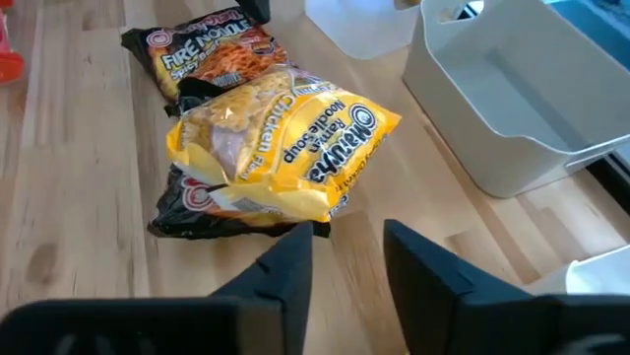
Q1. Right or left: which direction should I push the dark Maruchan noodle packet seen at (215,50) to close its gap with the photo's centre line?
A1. Right

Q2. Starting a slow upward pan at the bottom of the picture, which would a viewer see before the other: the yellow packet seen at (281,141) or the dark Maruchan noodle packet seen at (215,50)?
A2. The yellow packet

